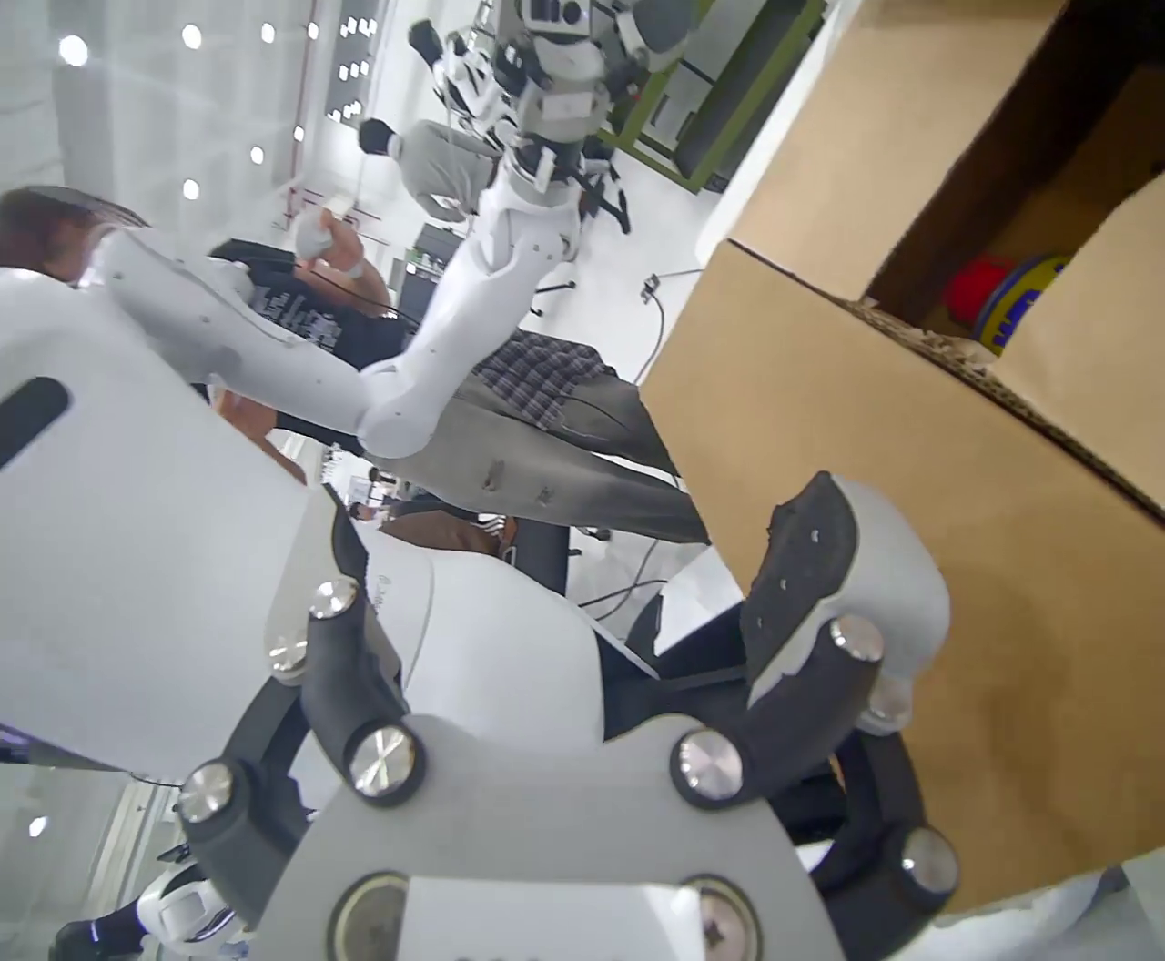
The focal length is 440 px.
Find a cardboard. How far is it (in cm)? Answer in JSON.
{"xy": [1003, 545], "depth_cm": 11.1}
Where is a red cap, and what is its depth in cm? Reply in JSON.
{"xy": [979, 280], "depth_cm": 21.9}
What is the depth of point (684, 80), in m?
1.426
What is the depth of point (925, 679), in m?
0.119
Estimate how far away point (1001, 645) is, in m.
0.105
